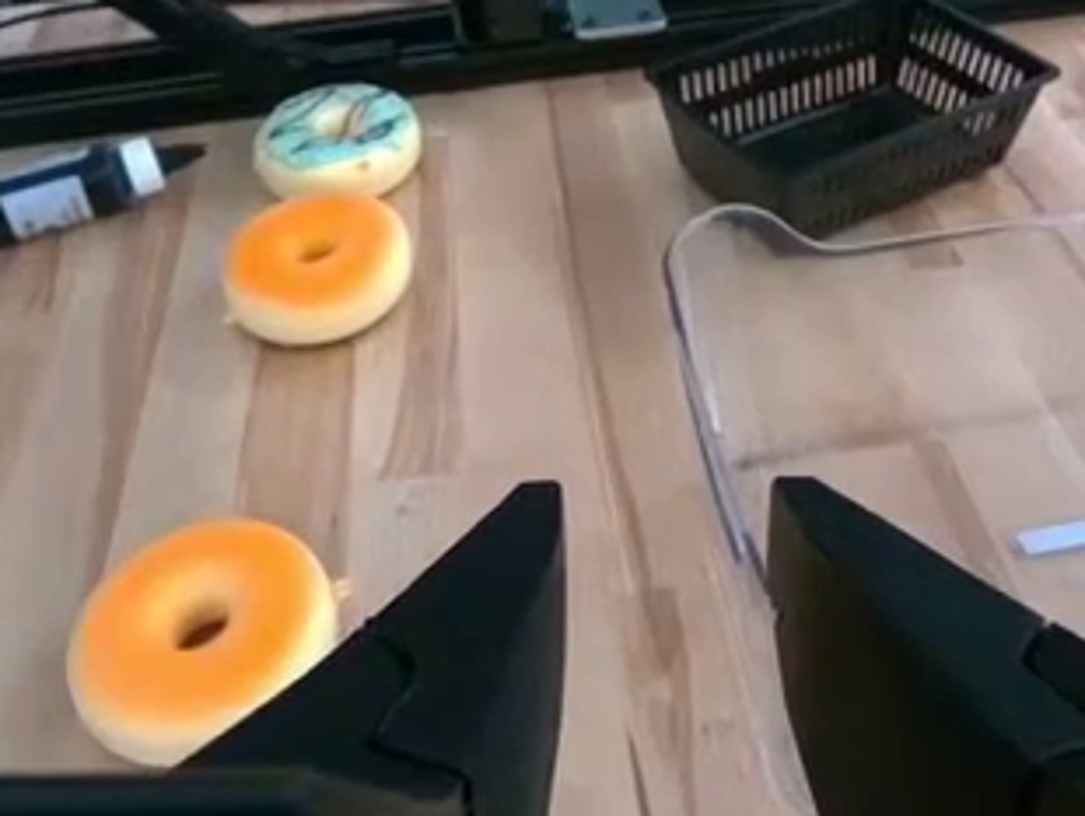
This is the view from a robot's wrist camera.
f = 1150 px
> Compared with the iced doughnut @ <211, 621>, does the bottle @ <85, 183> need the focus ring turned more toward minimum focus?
no
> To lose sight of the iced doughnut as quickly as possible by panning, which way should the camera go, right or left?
right
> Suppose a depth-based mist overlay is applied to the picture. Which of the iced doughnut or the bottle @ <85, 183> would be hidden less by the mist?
the iced doughnut
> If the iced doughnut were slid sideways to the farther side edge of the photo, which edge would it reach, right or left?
right
